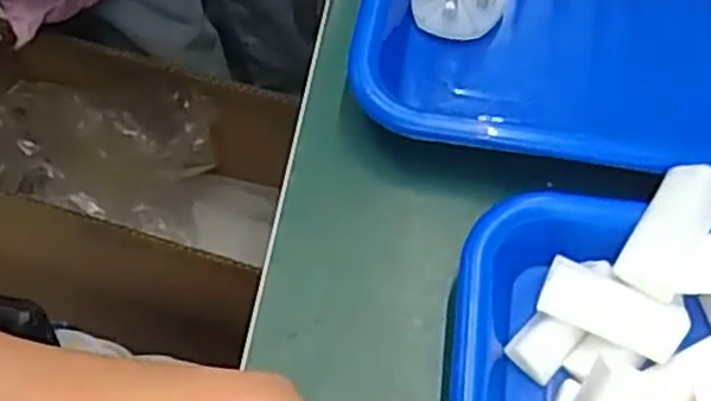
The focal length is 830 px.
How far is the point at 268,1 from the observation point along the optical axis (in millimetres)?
848

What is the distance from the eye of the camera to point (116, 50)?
680 mm

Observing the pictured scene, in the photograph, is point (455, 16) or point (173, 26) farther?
point (173, 26)

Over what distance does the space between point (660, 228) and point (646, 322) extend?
3.3 centimetres

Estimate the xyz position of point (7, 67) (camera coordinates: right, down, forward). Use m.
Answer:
(-0.329, -0.126, 0.775)

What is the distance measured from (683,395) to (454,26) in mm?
165

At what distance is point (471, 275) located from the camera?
0.952 ft

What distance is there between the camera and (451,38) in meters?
0.344

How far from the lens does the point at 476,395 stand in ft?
0.928

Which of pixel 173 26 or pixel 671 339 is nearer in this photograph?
pixel 671 339

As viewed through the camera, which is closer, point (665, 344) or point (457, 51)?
point (665, 344)

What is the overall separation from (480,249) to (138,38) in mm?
486

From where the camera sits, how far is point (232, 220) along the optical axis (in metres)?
0.929

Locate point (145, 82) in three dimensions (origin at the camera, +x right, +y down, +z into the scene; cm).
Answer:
(-19.9, -11.2, 77.8)

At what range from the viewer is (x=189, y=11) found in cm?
68.6

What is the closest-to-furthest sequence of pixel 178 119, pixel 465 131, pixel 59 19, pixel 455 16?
pixel 465 131 → pixel 455 16 → pixel 59 19 → pixel 178 119

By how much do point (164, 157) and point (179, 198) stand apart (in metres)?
0.155

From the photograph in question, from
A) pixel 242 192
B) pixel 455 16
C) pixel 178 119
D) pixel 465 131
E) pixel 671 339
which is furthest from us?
pixel 242 192

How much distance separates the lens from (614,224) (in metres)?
0.290

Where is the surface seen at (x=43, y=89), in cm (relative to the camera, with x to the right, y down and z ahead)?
(-31.3, -11.1, 82.2)

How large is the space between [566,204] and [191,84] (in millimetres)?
538

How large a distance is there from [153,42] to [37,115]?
0.534 ft

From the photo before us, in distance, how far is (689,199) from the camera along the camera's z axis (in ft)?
0.924
